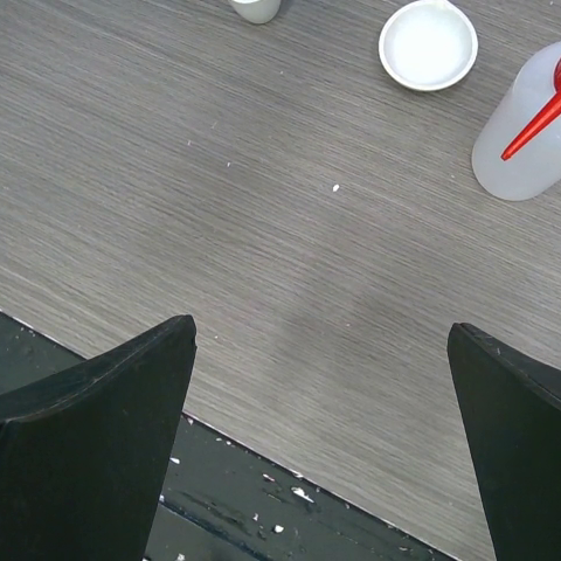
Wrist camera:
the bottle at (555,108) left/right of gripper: Right.
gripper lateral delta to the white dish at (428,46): Right by 7cm.
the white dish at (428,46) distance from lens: 32cm.
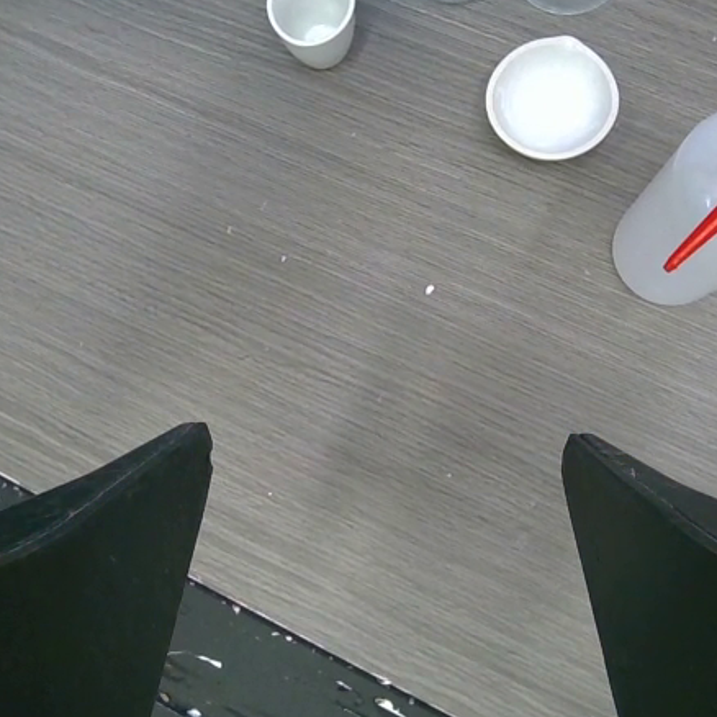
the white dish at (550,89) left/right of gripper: Right.
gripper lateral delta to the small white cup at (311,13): Left by 4cm.
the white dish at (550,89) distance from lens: 33cm.
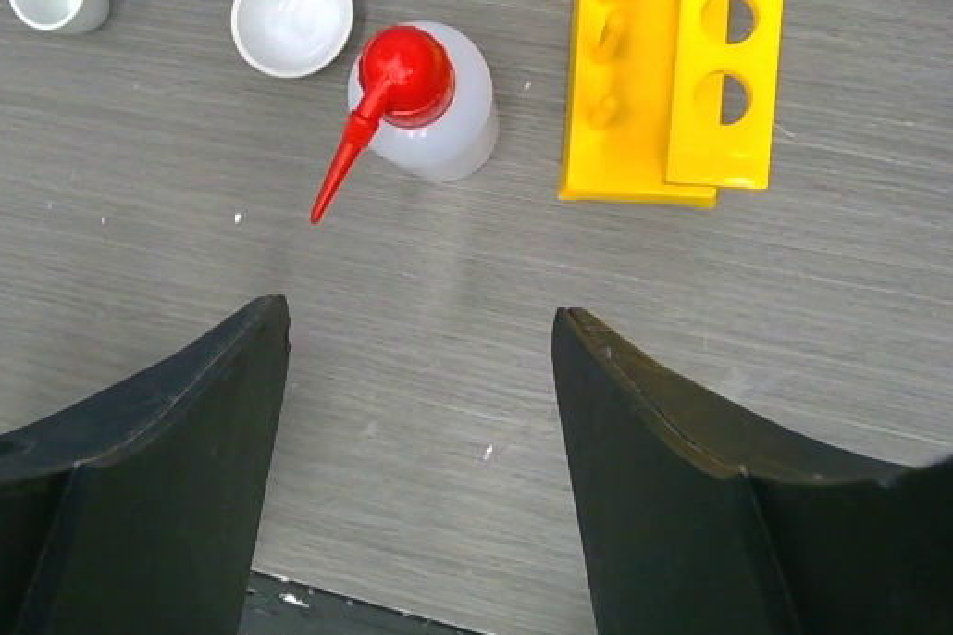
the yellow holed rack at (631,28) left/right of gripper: Right.
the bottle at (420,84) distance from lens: 24cm.
